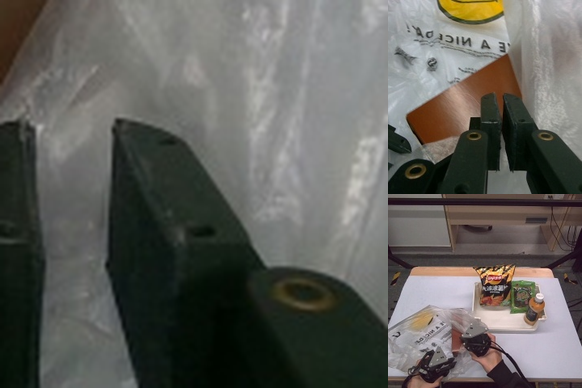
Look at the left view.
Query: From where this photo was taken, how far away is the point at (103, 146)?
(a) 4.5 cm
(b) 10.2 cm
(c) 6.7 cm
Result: b
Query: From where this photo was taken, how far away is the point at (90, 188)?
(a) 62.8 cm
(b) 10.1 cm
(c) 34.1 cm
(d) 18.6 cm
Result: b
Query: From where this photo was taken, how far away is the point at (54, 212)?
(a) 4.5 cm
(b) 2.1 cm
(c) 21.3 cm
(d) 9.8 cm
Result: d
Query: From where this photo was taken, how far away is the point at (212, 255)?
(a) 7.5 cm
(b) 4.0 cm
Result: a
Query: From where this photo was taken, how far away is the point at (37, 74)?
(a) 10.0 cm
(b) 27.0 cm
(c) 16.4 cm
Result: a
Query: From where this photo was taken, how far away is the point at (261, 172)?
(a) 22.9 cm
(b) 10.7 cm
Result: b
